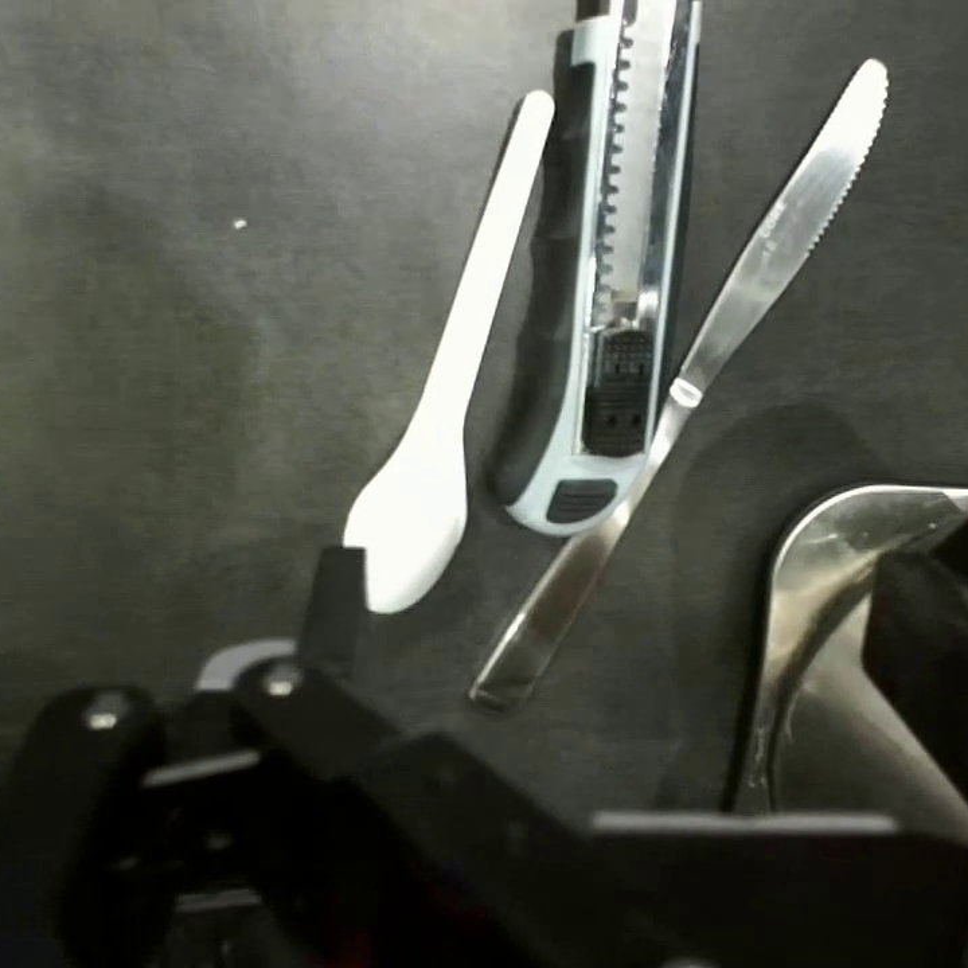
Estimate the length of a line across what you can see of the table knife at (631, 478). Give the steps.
Physical span ≈ 21.8 cm
Edges: (487, 708), (886, 77)
Span in the image = sqrt((886 - 487)^2 + (708 - 77)^2) = 747 px
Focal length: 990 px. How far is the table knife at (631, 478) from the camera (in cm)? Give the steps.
Distance = focal length * physical span / span in the image = 990 * 21.8 / 747 = 28.9 cm
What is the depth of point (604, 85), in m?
0.245
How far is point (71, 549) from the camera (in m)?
0.268
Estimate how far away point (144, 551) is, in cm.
27.3
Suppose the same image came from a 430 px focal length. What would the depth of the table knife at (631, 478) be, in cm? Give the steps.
Distance = focal length * physical span / span in the image = 430 * 21.8 / 747 = 12.5 cm
